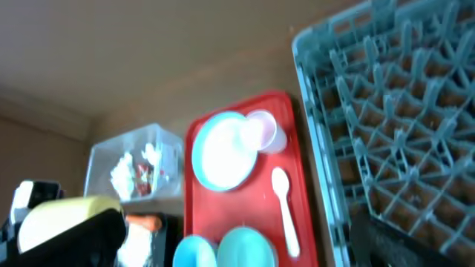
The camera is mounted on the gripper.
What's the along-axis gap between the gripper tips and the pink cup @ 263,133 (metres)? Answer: Roughly 0.329 metres.
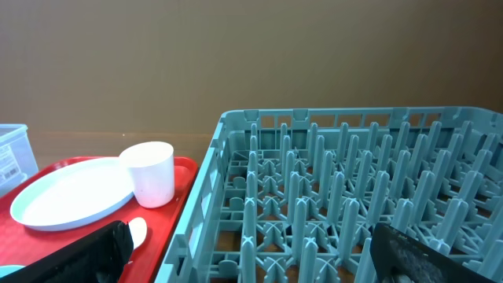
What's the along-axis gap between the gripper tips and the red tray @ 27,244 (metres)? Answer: Roughly 0.169 metres.
